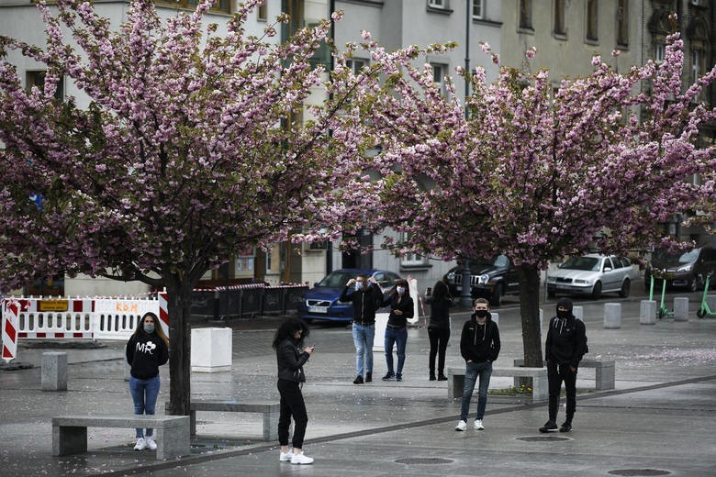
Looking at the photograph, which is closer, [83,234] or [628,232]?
[83,234]

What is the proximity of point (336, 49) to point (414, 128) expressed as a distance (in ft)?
16.2

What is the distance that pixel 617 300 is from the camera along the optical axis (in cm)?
5612

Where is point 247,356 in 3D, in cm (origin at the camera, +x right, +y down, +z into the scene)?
(-222, 237, 3238)

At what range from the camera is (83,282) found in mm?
44969

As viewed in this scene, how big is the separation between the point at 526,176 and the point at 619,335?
55.7 feet

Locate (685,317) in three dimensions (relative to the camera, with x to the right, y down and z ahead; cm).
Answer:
(900, 218, 4428)

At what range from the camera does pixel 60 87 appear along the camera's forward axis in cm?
4531

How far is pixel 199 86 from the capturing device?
17.3m

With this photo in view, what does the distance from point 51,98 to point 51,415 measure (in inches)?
224

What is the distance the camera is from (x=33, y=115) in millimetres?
16656

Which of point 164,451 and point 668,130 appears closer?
point 164,451

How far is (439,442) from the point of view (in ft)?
58.1

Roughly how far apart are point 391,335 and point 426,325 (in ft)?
53.9

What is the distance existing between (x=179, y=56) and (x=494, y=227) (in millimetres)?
6478

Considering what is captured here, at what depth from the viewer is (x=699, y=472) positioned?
1485 cm

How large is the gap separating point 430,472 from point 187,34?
574 cm

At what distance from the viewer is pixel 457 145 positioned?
22719 mm

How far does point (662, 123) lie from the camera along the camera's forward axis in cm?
2364

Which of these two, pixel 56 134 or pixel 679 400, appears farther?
pixel 679 400

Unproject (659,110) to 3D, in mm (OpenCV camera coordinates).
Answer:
(4452, -1891, 23781)
